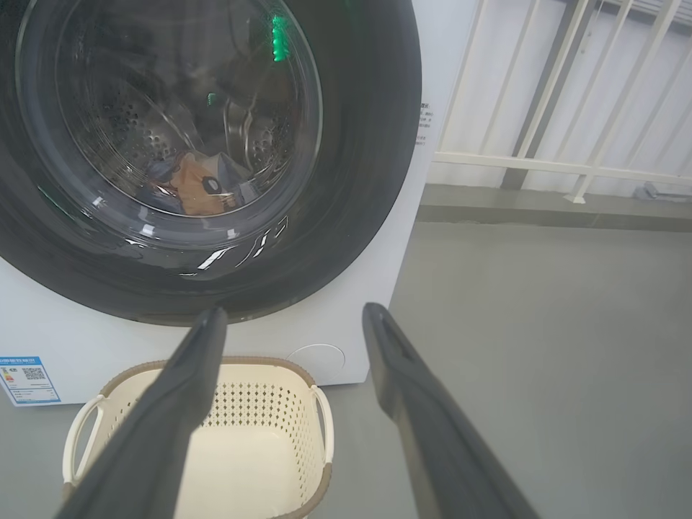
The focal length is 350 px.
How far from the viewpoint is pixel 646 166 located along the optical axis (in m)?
1.592

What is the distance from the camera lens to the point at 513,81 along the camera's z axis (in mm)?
1281

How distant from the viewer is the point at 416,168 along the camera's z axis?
0.423 metres

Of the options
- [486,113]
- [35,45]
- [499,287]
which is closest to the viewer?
[35,45]

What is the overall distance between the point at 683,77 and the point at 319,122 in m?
1.753

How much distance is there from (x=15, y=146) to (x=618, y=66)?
1763 mm

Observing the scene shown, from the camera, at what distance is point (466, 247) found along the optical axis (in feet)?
3.764

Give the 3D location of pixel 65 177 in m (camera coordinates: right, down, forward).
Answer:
(-0.298, -0.087, 0.333)

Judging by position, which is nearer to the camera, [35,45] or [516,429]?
[35,45]

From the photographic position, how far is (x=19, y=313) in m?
0.376

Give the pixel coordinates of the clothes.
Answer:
[199,191]

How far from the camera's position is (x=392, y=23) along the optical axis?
295mm

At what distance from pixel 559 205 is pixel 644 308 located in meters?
0.596

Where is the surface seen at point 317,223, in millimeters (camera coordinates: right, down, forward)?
(-32, -39, 386)

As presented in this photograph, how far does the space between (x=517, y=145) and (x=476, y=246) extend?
55.2cm

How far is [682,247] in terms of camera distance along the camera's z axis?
4.648ft

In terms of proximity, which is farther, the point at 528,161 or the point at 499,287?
the point at 528,161

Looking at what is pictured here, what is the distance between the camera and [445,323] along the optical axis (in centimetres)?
81.4
